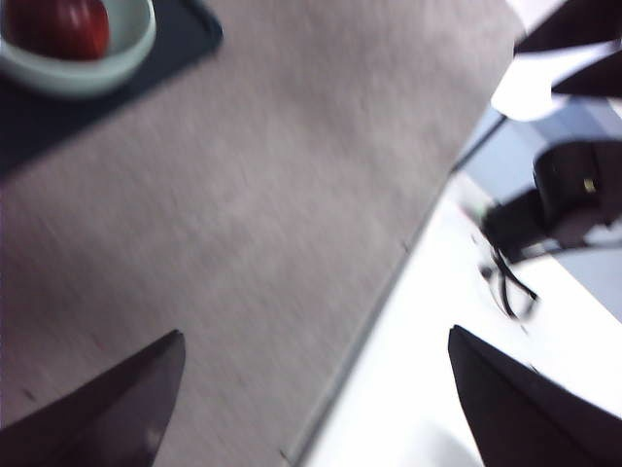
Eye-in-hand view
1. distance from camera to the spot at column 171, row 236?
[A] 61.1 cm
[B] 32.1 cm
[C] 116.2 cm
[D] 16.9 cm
B
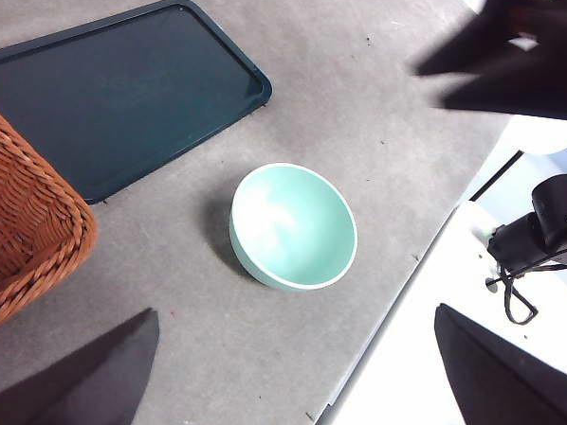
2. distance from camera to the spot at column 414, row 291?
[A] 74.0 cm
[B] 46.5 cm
B
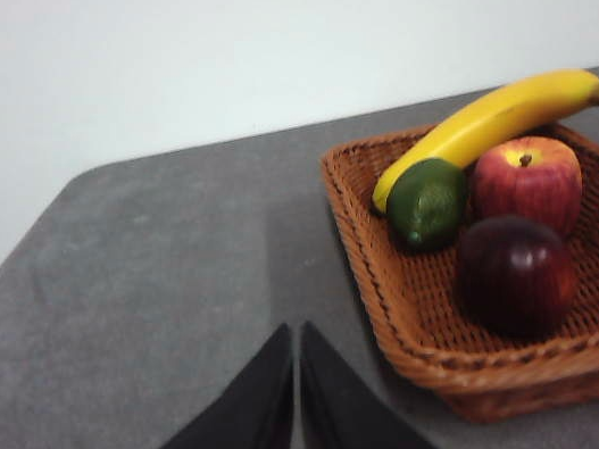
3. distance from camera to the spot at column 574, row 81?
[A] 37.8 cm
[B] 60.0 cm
A
